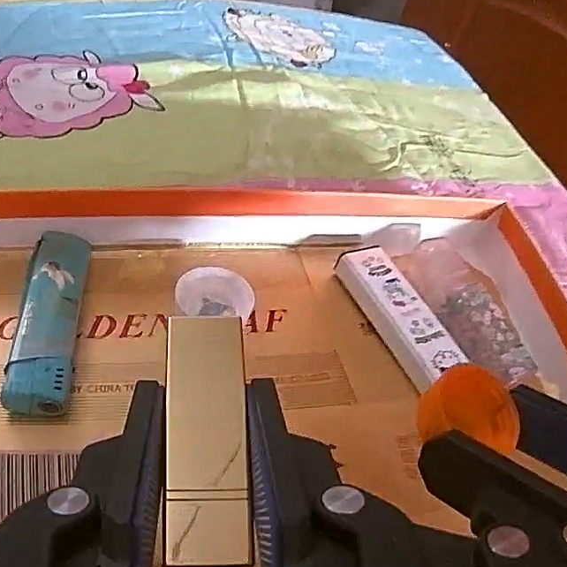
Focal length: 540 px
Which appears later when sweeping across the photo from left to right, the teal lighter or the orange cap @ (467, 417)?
The orange cap.
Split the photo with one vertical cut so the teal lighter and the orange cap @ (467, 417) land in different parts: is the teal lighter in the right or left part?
Left.
